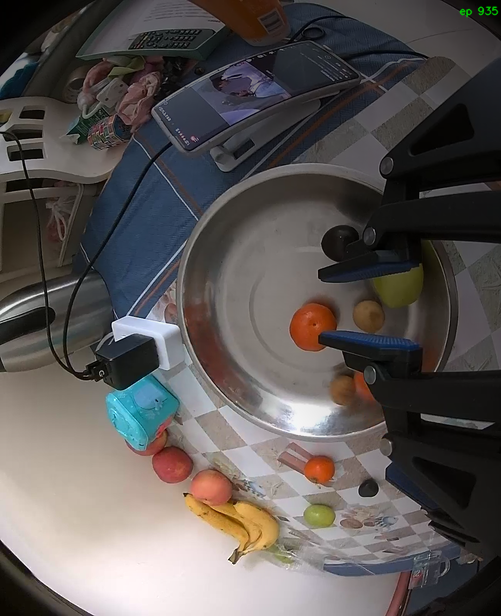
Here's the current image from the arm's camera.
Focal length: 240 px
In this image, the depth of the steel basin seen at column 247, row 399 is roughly 22.4 cm.
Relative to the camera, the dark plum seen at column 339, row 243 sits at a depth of 15.4 cm.
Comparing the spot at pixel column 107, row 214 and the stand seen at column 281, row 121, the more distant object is the spot at pixel column 107, row 214.
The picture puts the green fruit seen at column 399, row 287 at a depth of 13.6 cm.
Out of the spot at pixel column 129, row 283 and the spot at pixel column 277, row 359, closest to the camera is the spot at pixel column 277, row 359.
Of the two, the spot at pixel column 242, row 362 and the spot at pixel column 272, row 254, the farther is the spot at pixel column 242, row 362.
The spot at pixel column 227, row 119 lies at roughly 12.3 cm from the camera.
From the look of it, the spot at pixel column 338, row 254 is 15.8 cm from the camera.
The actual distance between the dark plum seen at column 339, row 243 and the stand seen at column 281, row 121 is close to 12.2 cm.
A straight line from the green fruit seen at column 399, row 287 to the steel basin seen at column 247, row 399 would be 17.3 cm long.
